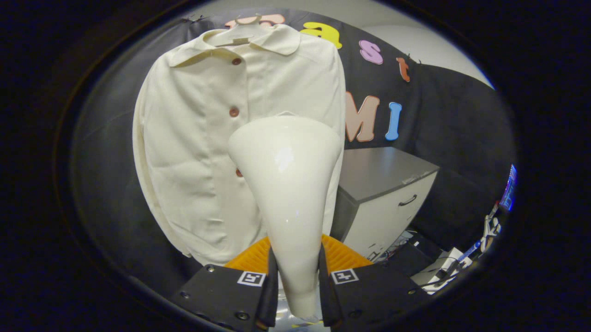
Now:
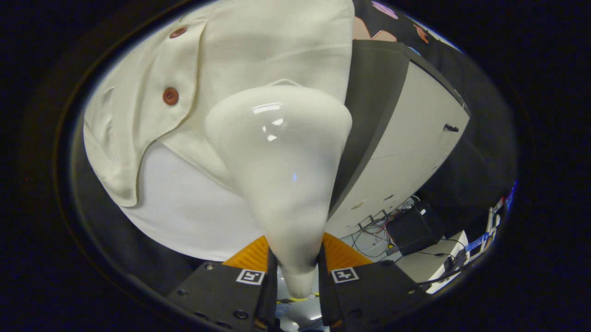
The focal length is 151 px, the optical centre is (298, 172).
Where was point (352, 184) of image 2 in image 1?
hidden
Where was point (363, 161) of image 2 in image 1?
[344, 238]
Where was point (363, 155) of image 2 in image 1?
[343, 236]
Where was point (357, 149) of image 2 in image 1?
[341, 235]
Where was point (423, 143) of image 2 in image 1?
[382, 219]
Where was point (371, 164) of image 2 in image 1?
[349, 238]
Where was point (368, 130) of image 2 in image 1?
[344, 229]
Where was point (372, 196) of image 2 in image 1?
[358, 249]
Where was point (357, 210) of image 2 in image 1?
hidden
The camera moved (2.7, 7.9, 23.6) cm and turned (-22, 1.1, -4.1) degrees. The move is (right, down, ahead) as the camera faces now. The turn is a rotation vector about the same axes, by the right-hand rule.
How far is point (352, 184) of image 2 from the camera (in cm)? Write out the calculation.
Same point in image 1: hidden, so can't triangulate
Estimated depth ≈ 21.4 cm
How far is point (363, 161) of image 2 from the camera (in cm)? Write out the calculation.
Same point in image 1: (344, 238)
Lens distortion: too large to triangulate
Estimated depth ≈ 17.0 cm
